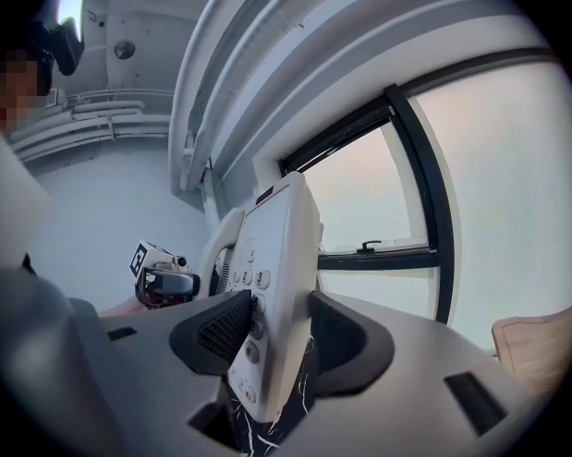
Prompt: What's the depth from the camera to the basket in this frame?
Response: I can't tell, because I don't see any basket.

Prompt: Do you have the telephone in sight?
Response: yes

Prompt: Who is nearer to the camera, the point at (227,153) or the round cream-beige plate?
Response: I don't see any round cream-beige plate in this image.

